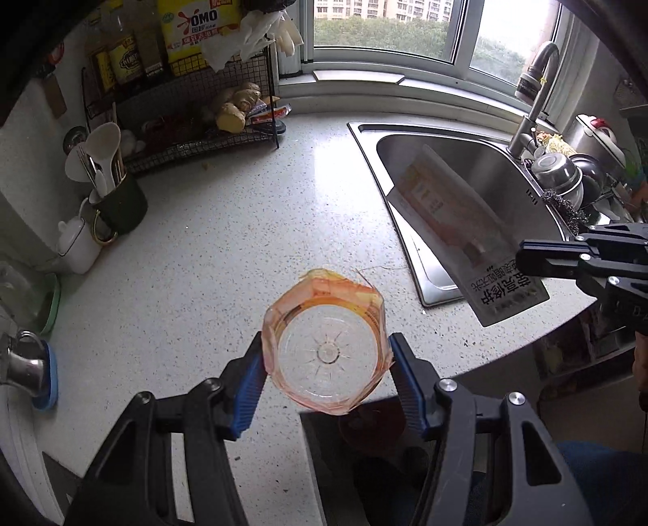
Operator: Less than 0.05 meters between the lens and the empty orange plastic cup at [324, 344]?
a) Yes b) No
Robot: b) No
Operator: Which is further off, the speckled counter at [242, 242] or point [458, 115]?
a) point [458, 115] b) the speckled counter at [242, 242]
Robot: a) point [458, 115]
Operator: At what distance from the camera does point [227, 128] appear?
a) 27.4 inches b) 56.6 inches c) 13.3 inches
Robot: c) 13.3 inches
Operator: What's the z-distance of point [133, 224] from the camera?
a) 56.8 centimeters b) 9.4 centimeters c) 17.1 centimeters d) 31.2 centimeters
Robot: d) 31.2 centimeters
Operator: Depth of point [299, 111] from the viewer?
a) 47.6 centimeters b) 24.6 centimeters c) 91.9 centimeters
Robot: a) 47.6 centimeters
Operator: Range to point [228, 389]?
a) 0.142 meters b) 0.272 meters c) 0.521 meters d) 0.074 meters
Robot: d) 0.074 meters
